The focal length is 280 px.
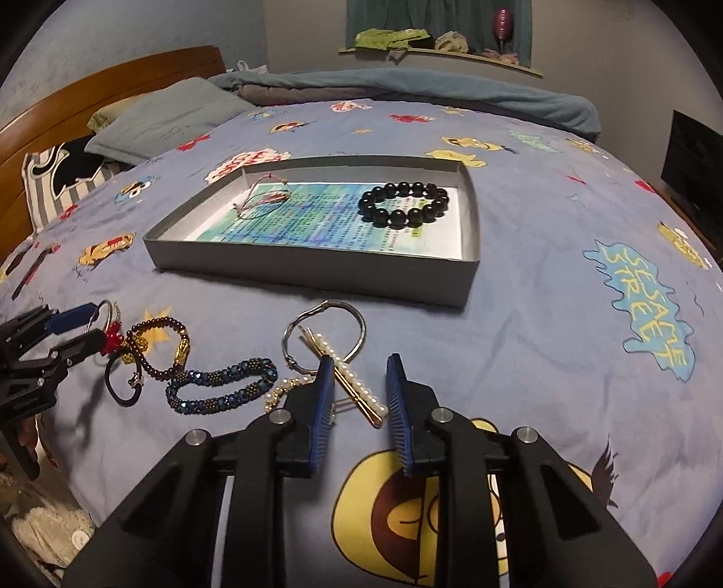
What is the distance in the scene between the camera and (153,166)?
531 mm

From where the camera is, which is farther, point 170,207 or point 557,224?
point 170,207

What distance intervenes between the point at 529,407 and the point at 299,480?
11.5 cm

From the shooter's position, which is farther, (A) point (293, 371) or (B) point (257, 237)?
(B) point (257, 237)

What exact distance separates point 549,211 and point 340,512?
335 mm

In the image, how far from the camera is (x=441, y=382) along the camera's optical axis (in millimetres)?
126

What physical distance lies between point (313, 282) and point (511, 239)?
0.561 feet

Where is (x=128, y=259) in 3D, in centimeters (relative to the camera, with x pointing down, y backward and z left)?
(-4.5, -25.2, 27.9)

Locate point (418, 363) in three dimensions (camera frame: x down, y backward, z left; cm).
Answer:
(3.4, -13.6, -3.1)

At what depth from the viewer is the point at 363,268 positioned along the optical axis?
15.9 centimetres

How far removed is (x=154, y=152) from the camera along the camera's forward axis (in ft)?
1.94

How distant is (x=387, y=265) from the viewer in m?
0.15

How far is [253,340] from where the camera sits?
0.16 m

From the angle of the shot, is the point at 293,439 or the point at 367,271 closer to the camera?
the point at 293,439

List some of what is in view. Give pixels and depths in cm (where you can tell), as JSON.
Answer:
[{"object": "blue-green printed paper sheet", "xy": [316, 222], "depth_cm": 25.4}, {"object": "chunky black round-bead bracelet", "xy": [403, 204]}, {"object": "dark-blue beaded rope bracelet", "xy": [222, 385]}]

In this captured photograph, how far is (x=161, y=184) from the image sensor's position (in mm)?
433

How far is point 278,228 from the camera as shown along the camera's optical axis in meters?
0.25

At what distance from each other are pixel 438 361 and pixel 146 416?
0.18m
